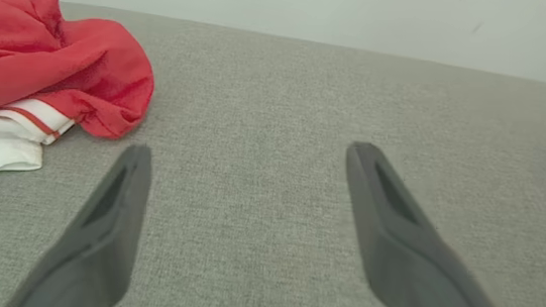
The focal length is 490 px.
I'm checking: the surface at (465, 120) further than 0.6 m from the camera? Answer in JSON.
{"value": false}
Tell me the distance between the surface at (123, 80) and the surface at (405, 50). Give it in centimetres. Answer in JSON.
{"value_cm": 47.5}
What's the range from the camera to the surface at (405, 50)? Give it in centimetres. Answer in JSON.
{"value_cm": 66.5}
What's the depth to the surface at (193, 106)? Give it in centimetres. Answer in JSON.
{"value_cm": 32.4}
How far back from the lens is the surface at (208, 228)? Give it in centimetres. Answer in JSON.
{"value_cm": 24.1}
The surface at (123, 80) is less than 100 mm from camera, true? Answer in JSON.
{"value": false}
